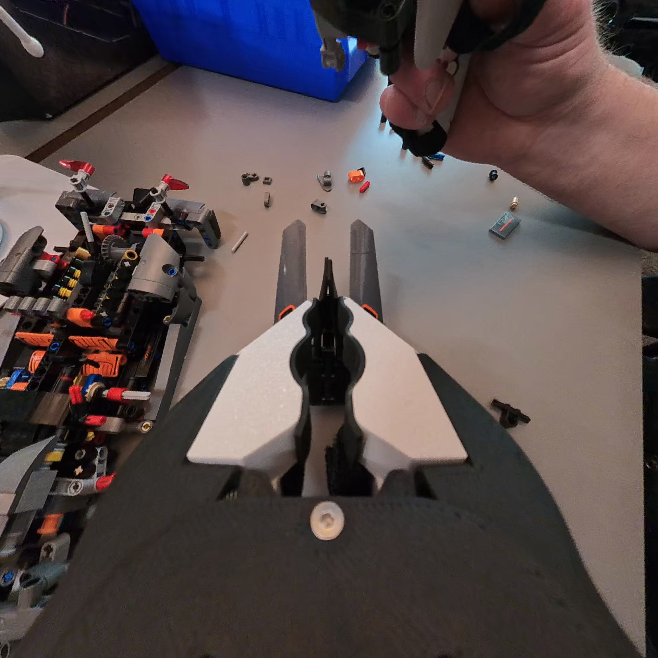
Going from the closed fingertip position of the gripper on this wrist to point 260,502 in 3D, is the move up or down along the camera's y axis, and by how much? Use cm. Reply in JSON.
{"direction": "down", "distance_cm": 4.8}

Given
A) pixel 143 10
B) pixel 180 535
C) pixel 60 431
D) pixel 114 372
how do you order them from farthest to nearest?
1. pixel 143 10
2. pixel 114 372
3. pixel 60 431
4. pixel 180 535

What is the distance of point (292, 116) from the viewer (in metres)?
0.34

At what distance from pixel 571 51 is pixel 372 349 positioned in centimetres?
19.3

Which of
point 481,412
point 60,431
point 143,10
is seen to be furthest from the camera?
point 143,10

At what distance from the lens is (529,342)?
21.2 cm

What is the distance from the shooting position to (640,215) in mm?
224

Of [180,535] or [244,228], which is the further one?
[244,228]

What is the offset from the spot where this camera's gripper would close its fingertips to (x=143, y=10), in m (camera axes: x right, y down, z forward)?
(-0.229, -0.376, 0.188)

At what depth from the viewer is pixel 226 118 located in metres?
0.33

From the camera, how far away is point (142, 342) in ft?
0.63

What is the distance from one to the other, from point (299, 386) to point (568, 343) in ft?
0.76

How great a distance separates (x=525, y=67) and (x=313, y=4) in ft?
0.42

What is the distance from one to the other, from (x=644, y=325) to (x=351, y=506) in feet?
1.35

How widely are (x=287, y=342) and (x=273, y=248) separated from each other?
170mm

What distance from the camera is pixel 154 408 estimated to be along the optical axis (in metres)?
0.17

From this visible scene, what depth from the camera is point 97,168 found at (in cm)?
28.8

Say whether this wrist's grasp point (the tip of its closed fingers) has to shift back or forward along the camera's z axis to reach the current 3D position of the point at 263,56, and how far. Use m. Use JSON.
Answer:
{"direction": "forward", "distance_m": 0.179}

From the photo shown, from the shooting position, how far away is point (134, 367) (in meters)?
0.19

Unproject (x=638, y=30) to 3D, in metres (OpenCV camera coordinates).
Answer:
(1.249, -1.203, 1.112)

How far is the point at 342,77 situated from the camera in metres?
0.32

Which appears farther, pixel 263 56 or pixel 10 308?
pixel 263 56

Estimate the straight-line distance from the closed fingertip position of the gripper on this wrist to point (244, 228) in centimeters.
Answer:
15.3

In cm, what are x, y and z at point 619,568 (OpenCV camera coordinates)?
(16.1, 13.3, 15.4)

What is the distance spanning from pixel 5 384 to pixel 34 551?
9.4cm

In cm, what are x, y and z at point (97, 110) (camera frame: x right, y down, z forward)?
(-27.8, -26.2, 33.2)

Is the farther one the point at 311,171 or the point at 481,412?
the point at 311,171
